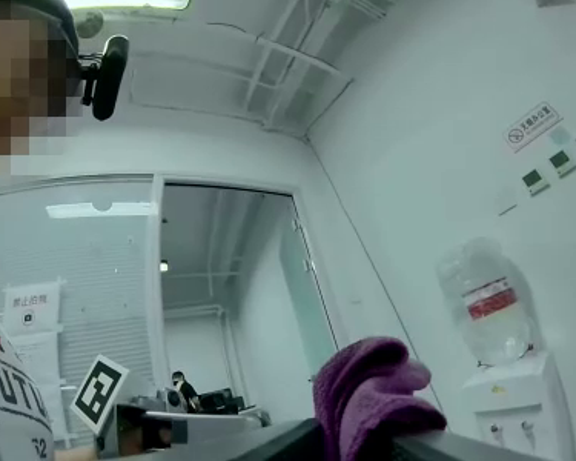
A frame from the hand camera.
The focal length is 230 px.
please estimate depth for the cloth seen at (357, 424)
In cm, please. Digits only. 7
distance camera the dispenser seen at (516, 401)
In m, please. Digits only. 0.34
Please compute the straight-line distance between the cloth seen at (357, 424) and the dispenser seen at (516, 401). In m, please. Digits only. 0.81
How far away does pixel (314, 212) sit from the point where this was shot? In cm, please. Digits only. 176
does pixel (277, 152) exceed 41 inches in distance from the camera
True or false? True
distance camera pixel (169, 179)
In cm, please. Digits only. 148
